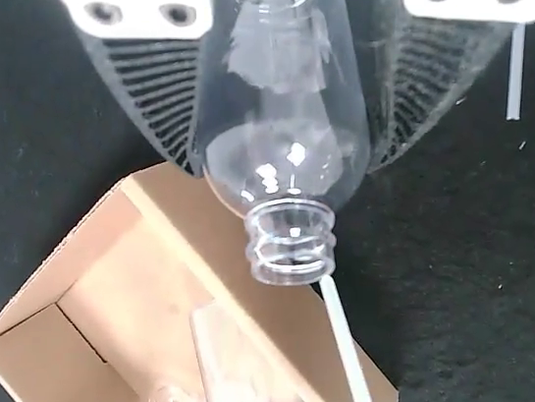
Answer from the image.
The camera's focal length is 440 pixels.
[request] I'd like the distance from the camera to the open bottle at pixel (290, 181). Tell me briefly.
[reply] Approximately 0.104 metres.
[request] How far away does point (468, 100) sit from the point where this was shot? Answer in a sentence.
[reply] Its depth is about 0.167 metres.
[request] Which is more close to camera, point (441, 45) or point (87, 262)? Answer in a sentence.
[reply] The nearer one is point (441, 45).
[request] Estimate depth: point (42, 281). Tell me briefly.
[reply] 0.217 metres from the camera.
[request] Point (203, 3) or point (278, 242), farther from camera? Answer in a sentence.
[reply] Point (278, 242) is more distant.
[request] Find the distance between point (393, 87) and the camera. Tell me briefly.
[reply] About 0.102 metres from the camera.
